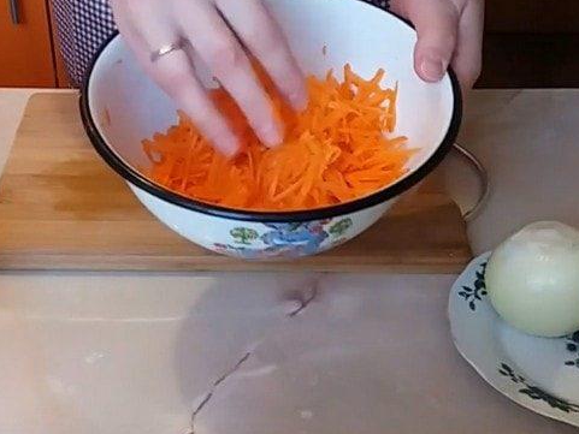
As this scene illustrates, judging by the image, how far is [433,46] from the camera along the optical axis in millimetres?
795

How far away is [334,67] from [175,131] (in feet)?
0.50

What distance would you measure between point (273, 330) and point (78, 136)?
307 mm

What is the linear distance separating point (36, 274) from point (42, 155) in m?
0.15

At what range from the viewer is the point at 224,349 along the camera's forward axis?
0.78 meters

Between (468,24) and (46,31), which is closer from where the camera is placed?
(468,24)

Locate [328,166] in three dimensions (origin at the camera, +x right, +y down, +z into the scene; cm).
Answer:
(3, -4, 76)

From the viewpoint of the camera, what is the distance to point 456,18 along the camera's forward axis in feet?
2.76

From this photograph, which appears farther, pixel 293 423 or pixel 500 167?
pixel 500 167

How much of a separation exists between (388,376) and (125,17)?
12.7 inches

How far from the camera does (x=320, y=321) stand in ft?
2.64

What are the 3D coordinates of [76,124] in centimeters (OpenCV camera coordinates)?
(-20, -9, 99)

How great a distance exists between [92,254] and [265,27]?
0.24 meters

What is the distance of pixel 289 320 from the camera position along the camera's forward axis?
0.81 meters

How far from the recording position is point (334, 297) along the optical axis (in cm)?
83

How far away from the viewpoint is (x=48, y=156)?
3.12ft

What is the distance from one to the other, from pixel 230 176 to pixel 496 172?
31 centimetres

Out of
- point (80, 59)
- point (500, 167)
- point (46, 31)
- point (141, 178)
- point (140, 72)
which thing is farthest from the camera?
point (46, 31)

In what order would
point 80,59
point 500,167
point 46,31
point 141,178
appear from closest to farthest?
point 141,178 < point 500,167 < point 80,59 < point 46,31

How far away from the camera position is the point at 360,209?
0.67m

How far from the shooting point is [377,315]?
81cm

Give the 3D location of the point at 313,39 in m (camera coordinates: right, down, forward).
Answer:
(0.02, -0.15, 0.87)

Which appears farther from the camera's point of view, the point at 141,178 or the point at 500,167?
the point at 500,167
